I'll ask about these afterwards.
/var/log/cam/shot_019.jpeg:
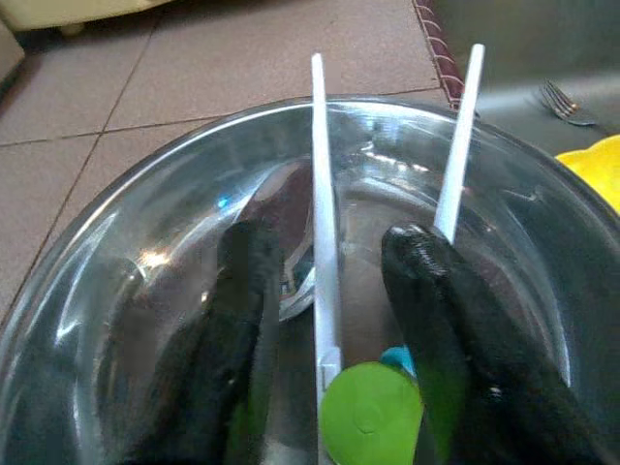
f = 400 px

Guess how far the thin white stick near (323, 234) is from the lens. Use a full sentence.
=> Along the camera's viewing axis, the thin white stick near (323, 234) is 130mm out.
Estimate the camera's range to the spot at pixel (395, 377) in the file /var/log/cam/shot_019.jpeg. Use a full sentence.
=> The camera's distance to the spot at pixel (395, 377) in the file /var/log/cam/shot_019.jpeg comes out to 87mm.
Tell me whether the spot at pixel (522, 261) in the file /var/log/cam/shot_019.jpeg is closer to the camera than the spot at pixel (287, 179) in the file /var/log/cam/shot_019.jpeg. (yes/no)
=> Yes.
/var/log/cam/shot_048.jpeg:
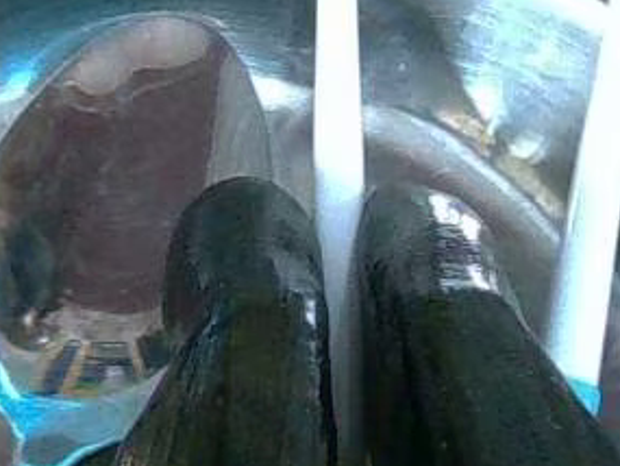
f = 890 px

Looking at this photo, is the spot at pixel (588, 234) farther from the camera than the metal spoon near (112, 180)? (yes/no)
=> No.
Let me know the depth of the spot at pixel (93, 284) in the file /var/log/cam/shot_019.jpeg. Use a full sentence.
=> The distance from the camera to the spot at pixel (93, 284) in the file /var/log/cam/shot_019.jpeg is 142mm.
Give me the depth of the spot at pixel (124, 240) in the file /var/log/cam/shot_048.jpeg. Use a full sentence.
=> Seen from the camera, the spot at pixel (124, 240) in the file /var/log/cam/shot_048.jpeg lies at a depth of 125mm.
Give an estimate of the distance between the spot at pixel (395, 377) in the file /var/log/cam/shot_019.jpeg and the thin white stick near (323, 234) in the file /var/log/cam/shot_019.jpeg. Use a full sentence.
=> Measured in 3D, the distance from the spot at pixel (395, 377) in the file /var/log/cam/shot_019.jpeg to the thin white stick near (323, 234) in the file /var/log/cam/shot_019.jpeg is 56mm.
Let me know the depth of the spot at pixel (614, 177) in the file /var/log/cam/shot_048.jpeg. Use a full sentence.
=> The distance from the camera to the spot at pixel (614, 177) in the file /var/log/cam/shot_048.jpeg is 114mm.
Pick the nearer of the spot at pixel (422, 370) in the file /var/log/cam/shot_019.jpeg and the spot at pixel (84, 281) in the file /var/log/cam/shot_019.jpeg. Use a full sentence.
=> The nearer to the camera, of the spot at pixel (422, 370) in the file /var/log/cam/shot_019.jpeg and the spot at pixel (84, 281) in the file /var/log/cam/shot_019.jpeg, is the spot at pixel (422, 370) in the file /var/log/cam/shot_019.jpeg.
